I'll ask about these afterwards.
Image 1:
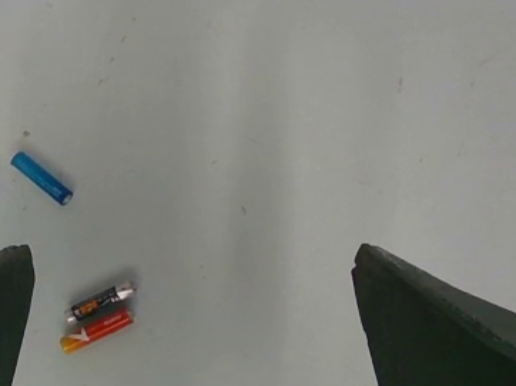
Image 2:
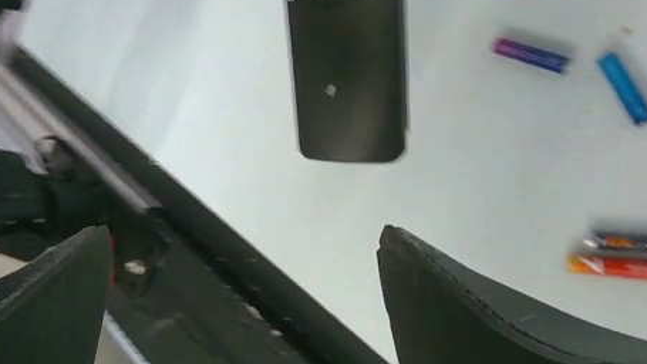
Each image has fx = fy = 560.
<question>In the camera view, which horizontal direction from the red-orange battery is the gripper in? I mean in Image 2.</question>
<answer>Left</answer>
